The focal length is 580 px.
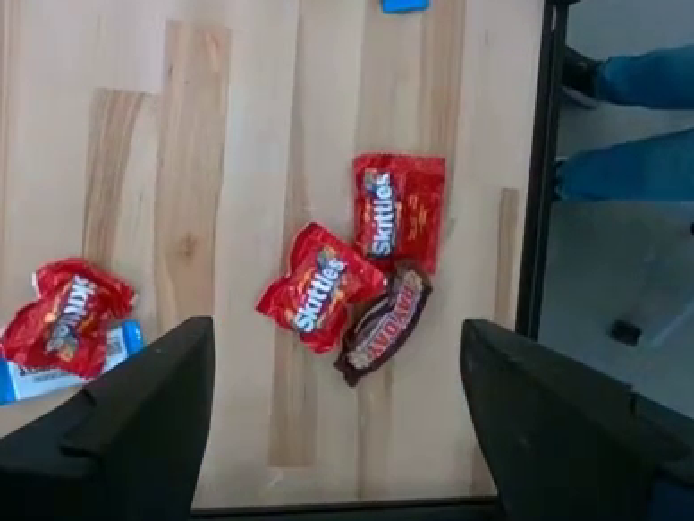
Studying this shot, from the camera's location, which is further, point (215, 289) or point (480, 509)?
point (480, 509)

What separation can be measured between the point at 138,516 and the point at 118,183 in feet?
1.072

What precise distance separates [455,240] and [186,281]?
0.197m

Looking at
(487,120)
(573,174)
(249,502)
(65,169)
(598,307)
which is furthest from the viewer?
(598,307)

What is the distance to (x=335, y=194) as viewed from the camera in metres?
0.405

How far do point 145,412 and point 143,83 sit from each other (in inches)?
13.20

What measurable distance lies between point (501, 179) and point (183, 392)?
0.397 meters

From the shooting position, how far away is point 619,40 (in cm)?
143.7

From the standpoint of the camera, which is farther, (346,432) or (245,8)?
(346,432)

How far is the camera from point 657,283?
1.531m

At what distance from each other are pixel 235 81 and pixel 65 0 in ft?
0.378

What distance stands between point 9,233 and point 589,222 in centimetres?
136.0

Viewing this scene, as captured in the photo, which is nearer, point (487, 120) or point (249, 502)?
point (249, 502)

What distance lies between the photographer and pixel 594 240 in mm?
1461

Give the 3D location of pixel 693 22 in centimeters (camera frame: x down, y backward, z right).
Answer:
(-59.2, -150.2, 85.2)

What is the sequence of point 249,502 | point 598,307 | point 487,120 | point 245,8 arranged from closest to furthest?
point 245,8, point 249,502, point 487,120, point 598,307

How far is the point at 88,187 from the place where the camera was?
13.89 inches

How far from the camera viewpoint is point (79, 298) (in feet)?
1.102

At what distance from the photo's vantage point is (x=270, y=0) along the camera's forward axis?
37.7cm

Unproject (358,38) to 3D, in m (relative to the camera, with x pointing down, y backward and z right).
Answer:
(-0.154, -0.399, 0.007)

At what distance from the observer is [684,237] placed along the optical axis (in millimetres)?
1529

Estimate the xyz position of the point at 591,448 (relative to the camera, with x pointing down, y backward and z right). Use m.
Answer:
(0.022, -0.073, 0.029)

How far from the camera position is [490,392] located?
9.7 centimetres
